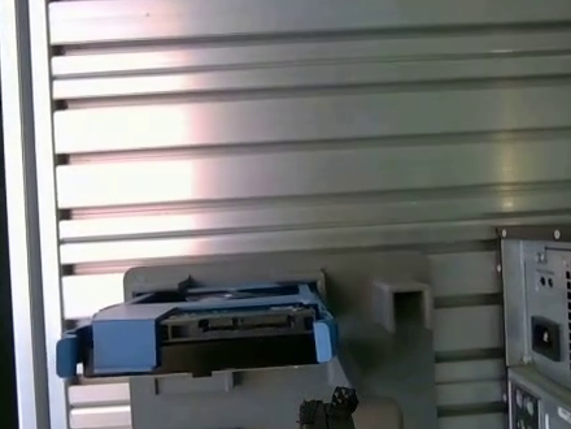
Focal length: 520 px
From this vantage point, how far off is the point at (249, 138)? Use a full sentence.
Along the camera's viewing axis, the point at (249, 138) is 37 cm out.
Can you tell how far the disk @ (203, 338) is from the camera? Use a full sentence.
The scene depth at the disk @ (203, 338) is 22 cm.
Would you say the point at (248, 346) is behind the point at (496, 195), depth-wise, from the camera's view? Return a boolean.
false
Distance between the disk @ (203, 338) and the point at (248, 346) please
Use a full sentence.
The real-world distance between the disk @ (203, 338) and the point at (248, 346) is approximately 2 cm.
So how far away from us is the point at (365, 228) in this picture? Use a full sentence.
The point at (365, 228) appears at a camera distance of 37 cm.
